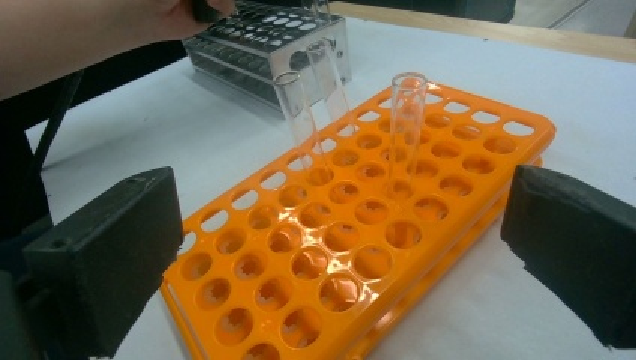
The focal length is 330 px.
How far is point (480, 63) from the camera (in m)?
0.364
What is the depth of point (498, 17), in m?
1.753
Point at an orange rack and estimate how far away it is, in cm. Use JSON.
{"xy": [314, 258], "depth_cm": 16.9}
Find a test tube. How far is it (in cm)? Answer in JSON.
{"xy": [288, 83], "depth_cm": 16.2}
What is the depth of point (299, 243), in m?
0.175
